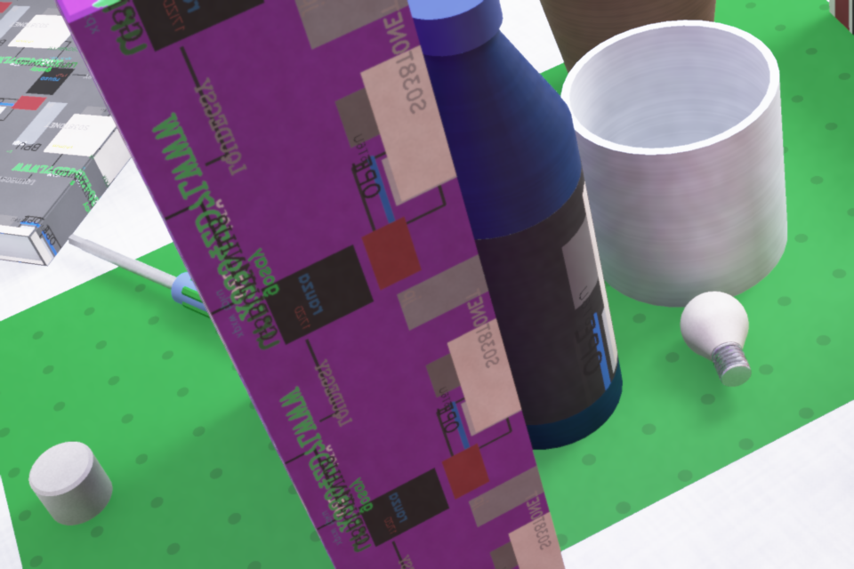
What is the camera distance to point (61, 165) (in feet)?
2.175

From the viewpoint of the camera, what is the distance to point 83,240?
632 mm

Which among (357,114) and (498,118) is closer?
(357,114)

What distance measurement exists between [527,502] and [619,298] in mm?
196

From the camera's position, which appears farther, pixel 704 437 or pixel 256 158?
pixel 704 437

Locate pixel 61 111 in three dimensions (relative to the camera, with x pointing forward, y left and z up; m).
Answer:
(0.698, 0.191, 0.091)

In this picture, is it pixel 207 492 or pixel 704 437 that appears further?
pixel 207 492

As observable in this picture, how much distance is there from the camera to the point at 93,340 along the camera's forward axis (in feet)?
1.957

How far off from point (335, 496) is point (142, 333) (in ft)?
0.941

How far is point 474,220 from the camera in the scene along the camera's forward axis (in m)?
0.417

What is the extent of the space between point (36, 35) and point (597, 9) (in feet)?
1.175

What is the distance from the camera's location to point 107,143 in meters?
0.671

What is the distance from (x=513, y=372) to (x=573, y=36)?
184 mm

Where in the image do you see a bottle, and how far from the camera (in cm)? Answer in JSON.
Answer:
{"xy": [525, 218], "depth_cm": 41.8}

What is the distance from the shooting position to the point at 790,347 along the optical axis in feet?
1.652

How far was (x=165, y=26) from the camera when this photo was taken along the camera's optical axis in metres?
0.235

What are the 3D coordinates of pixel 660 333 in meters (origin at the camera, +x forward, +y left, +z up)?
(0.523, -0.092, -0.019)

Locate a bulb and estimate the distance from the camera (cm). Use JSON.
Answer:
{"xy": [718, 334], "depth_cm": 48.9}

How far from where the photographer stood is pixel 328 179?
26.9 centimetres
